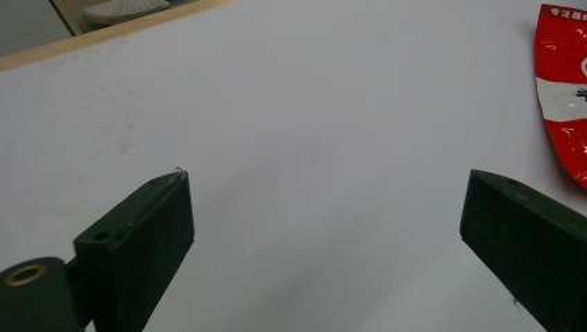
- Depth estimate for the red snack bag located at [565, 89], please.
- approx. 23.2 centimeters
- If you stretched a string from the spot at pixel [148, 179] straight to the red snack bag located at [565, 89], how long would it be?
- approx. 31.9 centimeters
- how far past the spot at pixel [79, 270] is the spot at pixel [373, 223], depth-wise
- approx. 11.2 centimeters
